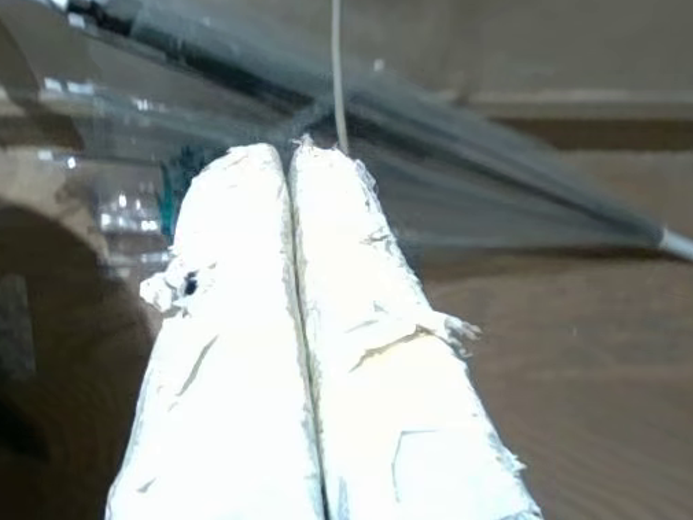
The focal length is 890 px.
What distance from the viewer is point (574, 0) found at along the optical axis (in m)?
0.737

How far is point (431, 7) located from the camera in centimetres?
73.9

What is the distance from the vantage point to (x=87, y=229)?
2.732ft

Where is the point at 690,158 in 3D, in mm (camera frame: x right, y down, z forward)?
(327, -99, 913)

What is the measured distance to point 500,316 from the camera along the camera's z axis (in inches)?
32.63

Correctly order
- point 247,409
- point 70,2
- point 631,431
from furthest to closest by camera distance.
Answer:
point 631,431, point 70,2, point 247,409

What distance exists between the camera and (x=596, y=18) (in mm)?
759

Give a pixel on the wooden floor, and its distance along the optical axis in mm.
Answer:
(631,387), 808 mm

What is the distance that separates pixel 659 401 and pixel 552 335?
0.101 m

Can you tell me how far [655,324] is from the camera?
32.85 inches

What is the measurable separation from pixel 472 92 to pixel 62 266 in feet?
1.380

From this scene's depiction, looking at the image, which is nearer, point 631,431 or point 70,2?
point 70,2

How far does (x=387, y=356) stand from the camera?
8.7 cm

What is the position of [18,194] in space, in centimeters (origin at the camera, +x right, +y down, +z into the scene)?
(-32.9, -6.5, 84.5)

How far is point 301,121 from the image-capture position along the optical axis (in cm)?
72.7

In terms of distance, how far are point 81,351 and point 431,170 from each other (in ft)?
1.144

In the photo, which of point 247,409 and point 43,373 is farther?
point 43,373

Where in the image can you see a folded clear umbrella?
(316, 85)

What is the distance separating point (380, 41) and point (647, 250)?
0.315 metres
